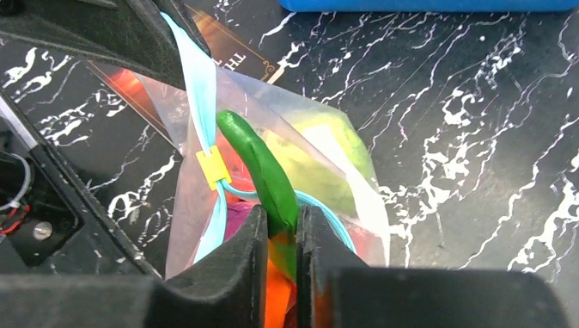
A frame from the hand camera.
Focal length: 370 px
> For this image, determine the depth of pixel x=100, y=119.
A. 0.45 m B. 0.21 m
A
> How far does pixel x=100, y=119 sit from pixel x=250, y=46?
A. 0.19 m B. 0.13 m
A
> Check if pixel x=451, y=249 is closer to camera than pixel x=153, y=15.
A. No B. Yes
A
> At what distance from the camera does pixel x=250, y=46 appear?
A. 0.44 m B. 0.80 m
A
